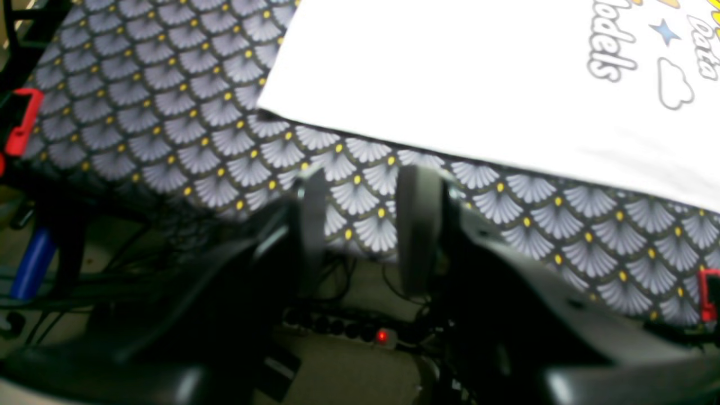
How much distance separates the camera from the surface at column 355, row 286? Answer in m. 0.924
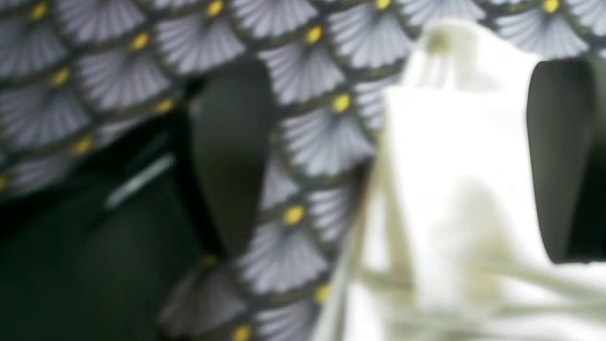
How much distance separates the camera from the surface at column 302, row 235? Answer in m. 0.166
